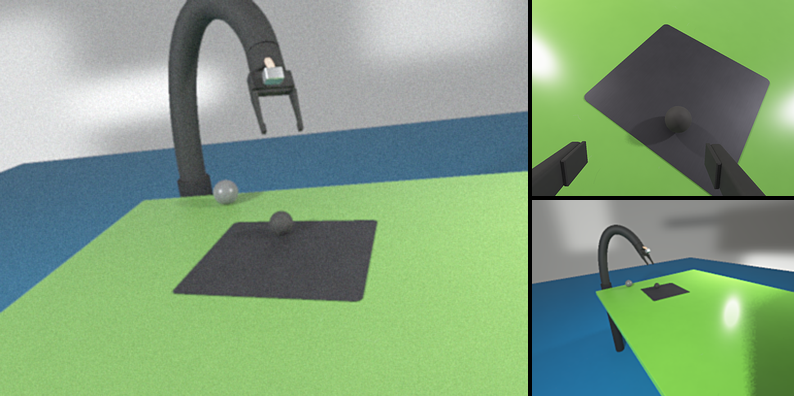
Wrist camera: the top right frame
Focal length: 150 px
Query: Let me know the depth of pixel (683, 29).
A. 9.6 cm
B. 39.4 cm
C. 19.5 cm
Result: B
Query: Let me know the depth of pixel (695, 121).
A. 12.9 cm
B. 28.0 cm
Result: B
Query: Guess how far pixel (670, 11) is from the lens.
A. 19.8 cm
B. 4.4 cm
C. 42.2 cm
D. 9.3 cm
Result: C
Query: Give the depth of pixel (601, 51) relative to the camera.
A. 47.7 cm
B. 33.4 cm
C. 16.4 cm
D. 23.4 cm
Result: B
